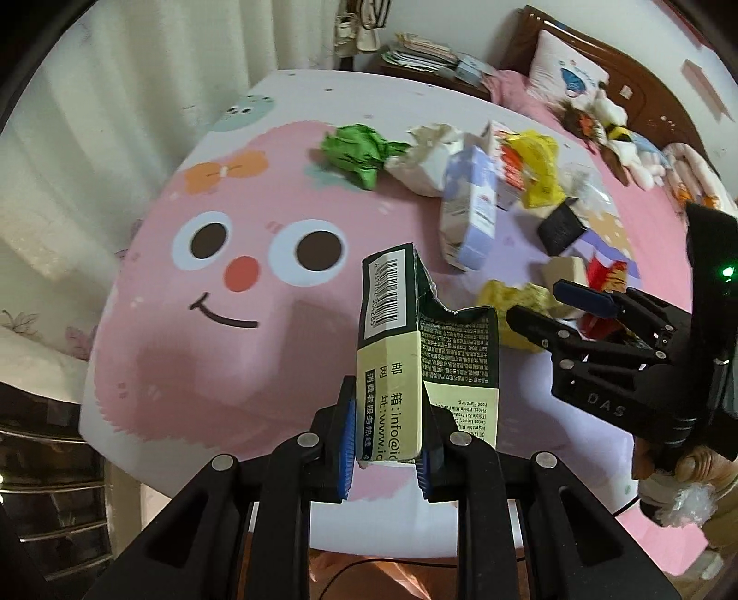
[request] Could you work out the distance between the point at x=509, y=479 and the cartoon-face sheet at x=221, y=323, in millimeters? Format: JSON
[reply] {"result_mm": 219}
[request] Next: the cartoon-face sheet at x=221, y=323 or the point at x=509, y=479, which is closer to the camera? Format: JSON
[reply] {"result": "point at x=509, y=479"}
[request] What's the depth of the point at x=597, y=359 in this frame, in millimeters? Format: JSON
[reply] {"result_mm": 107}
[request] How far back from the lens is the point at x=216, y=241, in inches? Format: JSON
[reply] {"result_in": 9.2}
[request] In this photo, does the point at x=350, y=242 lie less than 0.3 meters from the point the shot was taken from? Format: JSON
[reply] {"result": true}
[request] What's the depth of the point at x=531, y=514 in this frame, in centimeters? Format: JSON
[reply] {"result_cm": 5.3}
